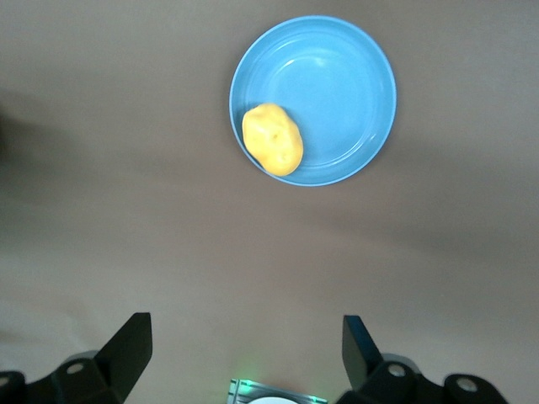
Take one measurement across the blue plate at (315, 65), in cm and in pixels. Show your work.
Physical size: about 19.9 cm
Edges: (254, 42), (371, 159)
Size in pixels = sqrt((371 - 254)^2 + (159 - 42)^2) = 165 px
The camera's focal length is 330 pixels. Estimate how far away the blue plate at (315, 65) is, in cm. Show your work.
Depth = focal length * physical size / size in pixels = 330 * 19.9 / 165 = 39.8 cm
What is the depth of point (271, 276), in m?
0.529
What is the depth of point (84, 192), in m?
0.505
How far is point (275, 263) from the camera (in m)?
0.518
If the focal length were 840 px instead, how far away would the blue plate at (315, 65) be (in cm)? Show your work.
Depth = focal length * physical size / size in pixels = 840 * 19.9 / 165 = 101.3 cm
